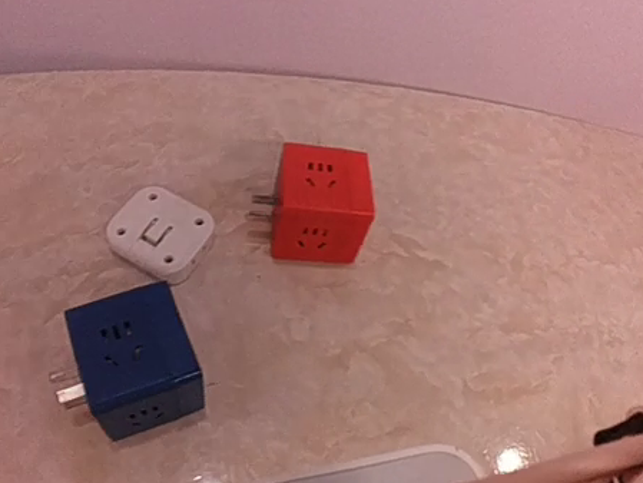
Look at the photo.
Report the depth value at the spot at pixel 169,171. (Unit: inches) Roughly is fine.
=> Its depth is about 15 in.
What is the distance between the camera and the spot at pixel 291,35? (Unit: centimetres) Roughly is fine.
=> 45 cm, roughly.
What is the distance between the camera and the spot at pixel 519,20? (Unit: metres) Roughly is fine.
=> Around 0.45 m.
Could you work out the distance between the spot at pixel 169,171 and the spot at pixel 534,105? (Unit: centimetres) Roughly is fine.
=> It comes to 41 cm.
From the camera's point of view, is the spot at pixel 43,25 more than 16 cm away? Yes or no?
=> yes
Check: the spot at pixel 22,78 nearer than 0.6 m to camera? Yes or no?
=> yes
